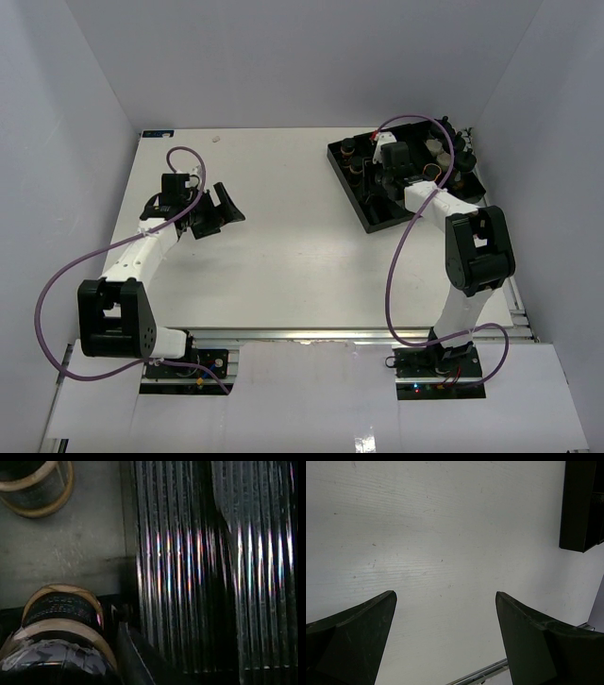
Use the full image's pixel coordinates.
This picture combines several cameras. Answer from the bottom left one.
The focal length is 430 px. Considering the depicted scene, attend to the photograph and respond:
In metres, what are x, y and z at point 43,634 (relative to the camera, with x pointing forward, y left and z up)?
(0.119, 0.030, -0.018)

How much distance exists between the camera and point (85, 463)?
0.217 meters

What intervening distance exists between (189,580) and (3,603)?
0.093 metres

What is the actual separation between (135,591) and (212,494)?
0.194ft

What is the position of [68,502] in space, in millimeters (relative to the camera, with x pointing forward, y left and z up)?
(216, 41, 36)

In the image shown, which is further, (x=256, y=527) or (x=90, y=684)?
(x=256, y=527)

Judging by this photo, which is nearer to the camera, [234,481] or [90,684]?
[90,684]

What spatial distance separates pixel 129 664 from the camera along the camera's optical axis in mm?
116

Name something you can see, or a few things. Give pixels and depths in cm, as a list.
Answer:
- black tray (251, 539): 21.5 cm

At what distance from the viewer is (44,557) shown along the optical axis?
8.41 inches

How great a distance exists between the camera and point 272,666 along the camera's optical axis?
0.209 metres

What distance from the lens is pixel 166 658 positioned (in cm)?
20.5

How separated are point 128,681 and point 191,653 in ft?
0.305

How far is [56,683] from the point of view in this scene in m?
0.107

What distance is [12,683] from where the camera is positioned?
0.347ft

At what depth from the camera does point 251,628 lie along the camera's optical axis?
8.27 inches

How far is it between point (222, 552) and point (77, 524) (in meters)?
0.072
